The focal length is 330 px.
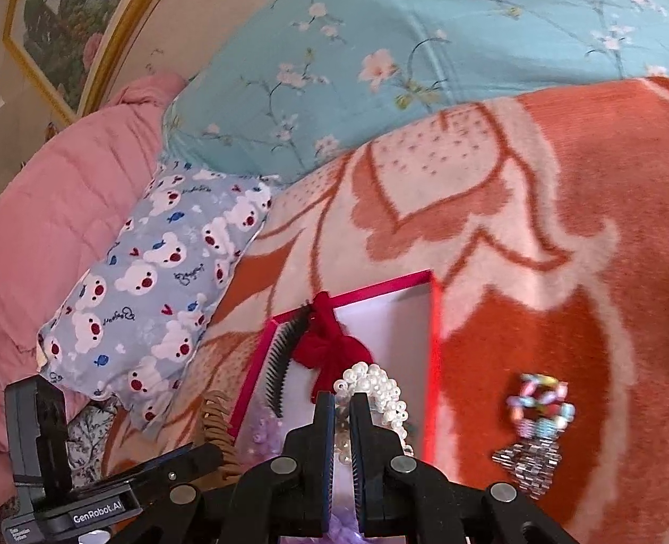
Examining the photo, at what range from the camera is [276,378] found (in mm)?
345

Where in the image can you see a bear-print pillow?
[155, 281]

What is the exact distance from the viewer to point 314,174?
0.591 m

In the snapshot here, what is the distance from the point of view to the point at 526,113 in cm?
33.3

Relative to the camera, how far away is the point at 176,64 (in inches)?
30.33

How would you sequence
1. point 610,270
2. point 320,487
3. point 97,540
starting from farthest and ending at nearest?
point 610,270
point 97,540
point 320,487

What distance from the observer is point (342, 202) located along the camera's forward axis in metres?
0.519

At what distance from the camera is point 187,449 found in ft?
0.576

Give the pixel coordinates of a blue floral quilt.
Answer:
(437, 41)

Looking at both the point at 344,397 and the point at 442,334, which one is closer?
the point at 344,397

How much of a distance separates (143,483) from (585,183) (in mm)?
458

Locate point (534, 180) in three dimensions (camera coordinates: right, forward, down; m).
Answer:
(0.233, 0.327, -0.117)

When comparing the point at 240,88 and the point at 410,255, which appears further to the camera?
the point at 240,88

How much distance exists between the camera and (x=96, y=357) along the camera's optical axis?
425mm

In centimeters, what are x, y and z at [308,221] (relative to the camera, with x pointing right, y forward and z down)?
(-4.4, 55.0, -8.6)

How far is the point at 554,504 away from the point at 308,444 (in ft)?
0.567

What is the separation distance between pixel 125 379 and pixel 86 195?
15.02 inches

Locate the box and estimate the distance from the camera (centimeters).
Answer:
(434,323), 25.3 centimeters

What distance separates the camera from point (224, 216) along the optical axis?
0.600 m

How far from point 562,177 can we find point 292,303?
386 mm

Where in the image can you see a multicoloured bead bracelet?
(541, 403)
